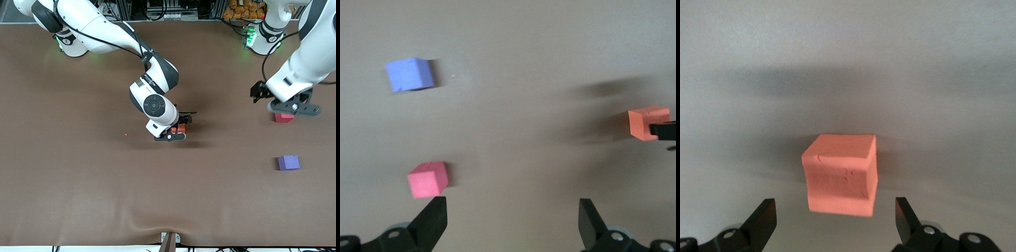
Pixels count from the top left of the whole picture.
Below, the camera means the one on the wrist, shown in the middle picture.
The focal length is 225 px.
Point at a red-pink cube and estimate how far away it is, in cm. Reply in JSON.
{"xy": [428, 180], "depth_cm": 49.3}
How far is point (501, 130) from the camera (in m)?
0.529
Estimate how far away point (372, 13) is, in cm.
47.2
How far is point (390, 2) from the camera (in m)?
0.468
